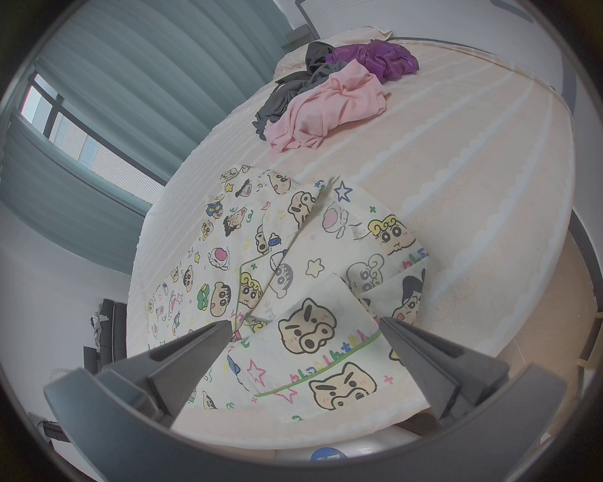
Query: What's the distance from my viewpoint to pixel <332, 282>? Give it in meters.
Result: Around 0.137 m
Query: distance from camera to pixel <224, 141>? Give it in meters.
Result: Around 0.579 m
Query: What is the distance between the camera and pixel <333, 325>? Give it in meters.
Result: Around 0.123 m
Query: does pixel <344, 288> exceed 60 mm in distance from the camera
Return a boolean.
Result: True
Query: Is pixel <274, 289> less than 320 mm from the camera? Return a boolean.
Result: True
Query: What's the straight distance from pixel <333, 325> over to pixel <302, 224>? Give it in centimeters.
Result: Around 11.9 cm
